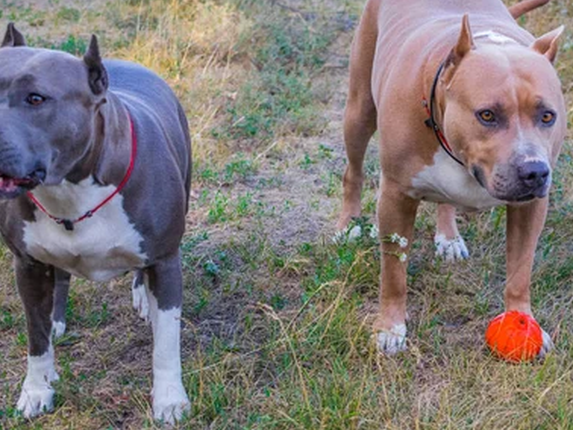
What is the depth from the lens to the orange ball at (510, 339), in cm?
365.0
